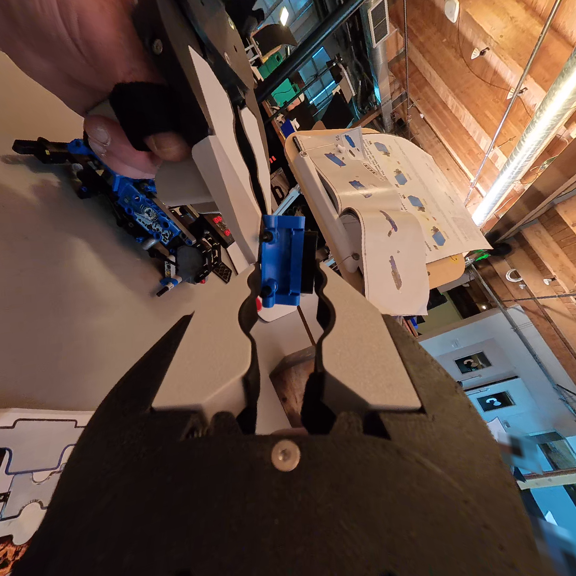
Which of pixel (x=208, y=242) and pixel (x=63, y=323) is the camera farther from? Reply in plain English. The farther one is pixel (x=208, y=242).
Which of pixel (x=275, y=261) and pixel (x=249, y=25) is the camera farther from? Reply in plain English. The farther one is pixel (x=249, y=25).
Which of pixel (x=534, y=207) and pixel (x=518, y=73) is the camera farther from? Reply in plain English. The farther one is pixel (x=534, y=207).
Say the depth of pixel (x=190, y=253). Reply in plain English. Depth: 257 mm.
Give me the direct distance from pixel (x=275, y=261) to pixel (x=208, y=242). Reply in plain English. They're about 151 mm apart.
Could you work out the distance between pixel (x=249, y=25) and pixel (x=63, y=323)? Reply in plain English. Roughly 4472 mm.
